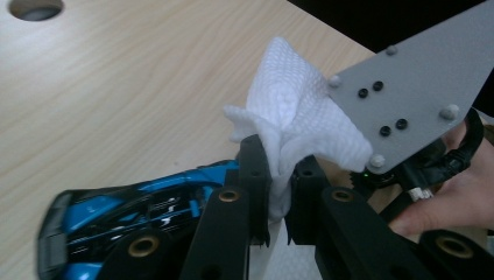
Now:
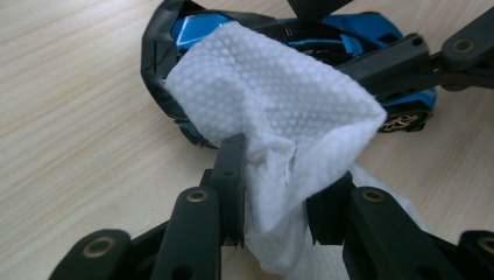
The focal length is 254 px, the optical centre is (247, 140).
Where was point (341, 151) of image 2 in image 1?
moved
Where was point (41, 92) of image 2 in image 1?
out of view
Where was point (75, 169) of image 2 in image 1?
out of view
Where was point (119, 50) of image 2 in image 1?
[28, 218]
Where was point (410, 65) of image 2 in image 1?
moved
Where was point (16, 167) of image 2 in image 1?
out of view
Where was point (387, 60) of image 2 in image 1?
moved
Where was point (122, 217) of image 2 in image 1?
out of view
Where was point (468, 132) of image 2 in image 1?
hidden
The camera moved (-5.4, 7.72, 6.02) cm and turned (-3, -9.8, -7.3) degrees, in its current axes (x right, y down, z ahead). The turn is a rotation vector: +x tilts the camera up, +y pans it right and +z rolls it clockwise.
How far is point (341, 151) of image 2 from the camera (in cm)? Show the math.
Same point in image 1: it moved, so can't triangulate
Depth by eye ≈ 6.7 cm
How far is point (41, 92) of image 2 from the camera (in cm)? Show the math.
Same point in image 1: out of view, so can't triangulate
Depth by eye ≈ 12.6 cm
